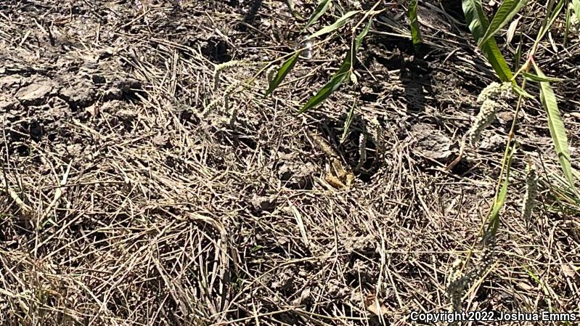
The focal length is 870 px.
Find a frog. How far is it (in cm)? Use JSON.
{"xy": [334, 165], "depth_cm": 121.1}
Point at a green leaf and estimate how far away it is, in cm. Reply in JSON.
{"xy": [555, 126], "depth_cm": 83.0}
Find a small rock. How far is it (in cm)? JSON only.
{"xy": [431, 142], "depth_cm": 122.2}
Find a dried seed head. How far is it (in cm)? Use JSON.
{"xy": [530, 189], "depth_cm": 89.0}
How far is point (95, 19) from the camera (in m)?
1.353
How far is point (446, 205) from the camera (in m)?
1.166
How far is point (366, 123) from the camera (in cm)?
123.4
